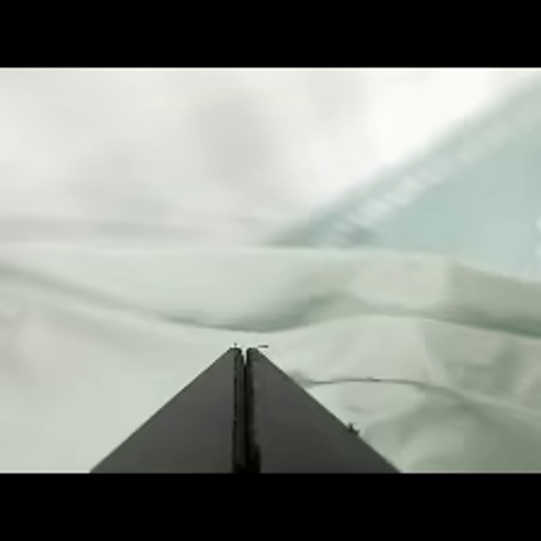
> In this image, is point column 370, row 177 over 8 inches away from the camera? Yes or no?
yes
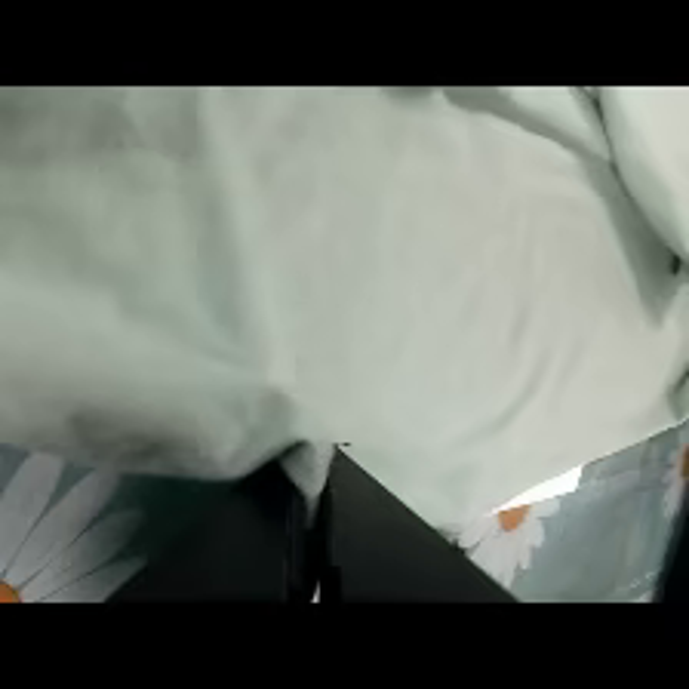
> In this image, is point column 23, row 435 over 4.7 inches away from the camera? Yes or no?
yes
